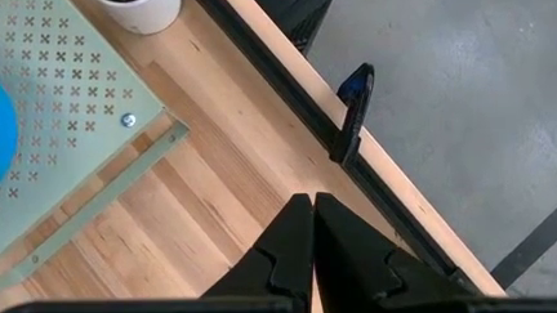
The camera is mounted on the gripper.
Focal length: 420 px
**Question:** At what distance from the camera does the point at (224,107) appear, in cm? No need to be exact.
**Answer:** 41 cm.

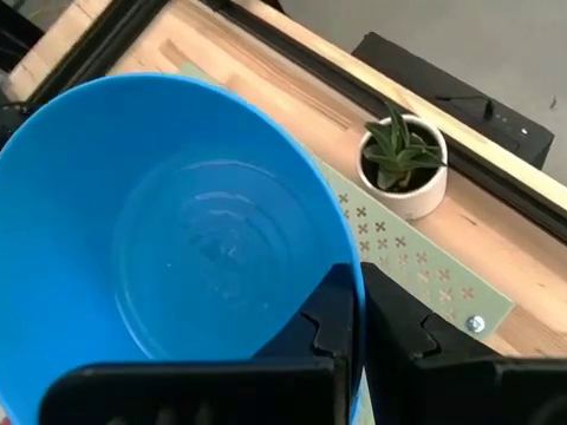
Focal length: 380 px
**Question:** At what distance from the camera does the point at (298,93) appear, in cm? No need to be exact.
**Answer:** 46 cm.

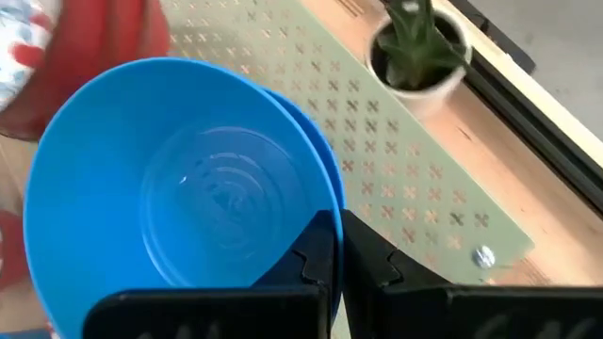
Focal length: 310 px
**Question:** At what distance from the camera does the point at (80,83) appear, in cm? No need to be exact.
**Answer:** 13 cm.

